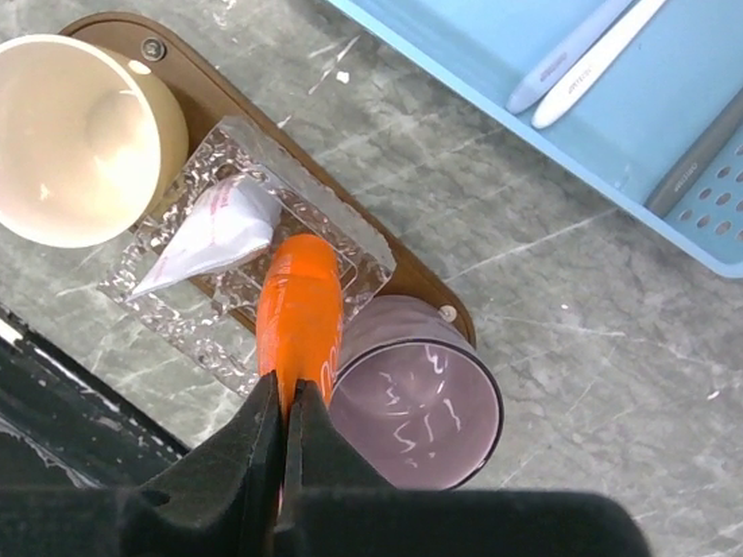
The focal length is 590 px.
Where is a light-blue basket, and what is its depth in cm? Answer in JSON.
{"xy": [478, 35], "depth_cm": 32.5}
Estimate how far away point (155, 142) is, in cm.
22.5
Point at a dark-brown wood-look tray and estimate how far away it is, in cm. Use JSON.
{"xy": [120, 31], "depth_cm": 30.6}
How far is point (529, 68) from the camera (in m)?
0.330
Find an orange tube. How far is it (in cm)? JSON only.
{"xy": [298, 308], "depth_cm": 18.0}
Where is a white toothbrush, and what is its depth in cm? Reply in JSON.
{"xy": [584, 73], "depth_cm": 32.3}
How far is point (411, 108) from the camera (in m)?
0.342
